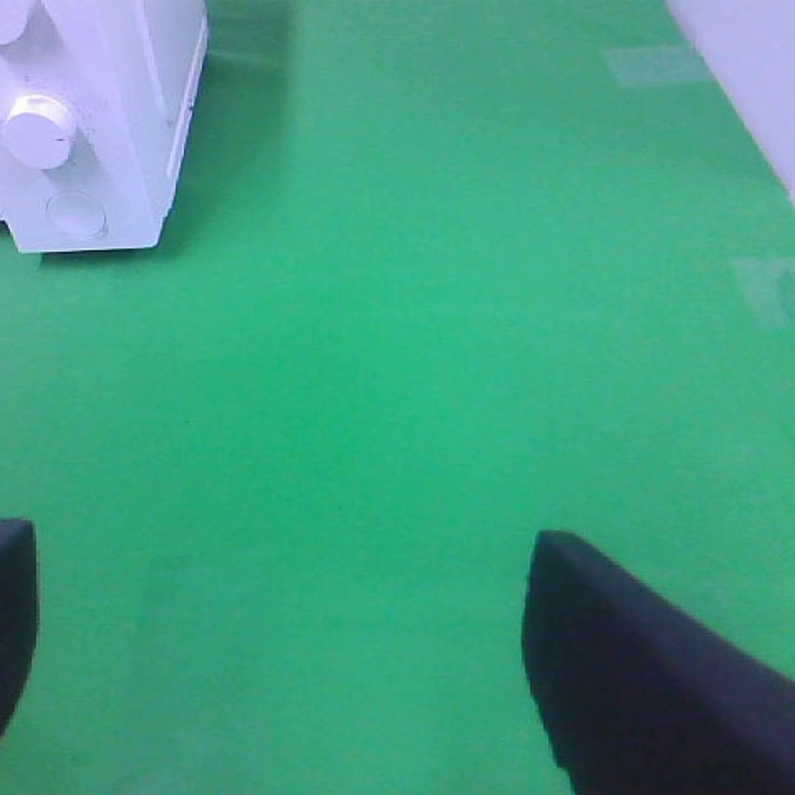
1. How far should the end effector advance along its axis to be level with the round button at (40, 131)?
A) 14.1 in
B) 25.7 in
A
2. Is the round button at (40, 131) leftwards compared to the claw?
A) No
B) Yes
B
